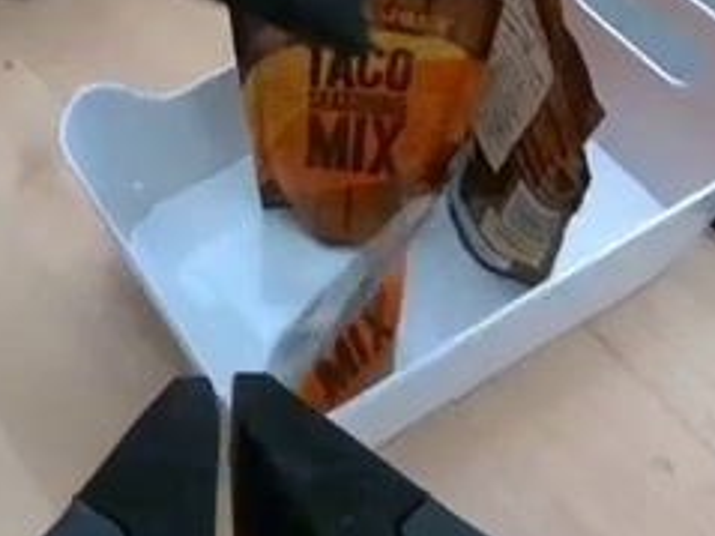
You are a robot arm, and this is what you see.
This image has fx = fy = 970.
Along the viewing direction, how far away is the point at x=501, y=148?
Approximately 33.1 centimeters.
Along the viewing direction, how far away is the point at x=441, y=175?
Approximately 35.4 centimeters.
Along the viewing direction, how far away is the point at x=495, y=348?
Approximately 31.1 centimeters.
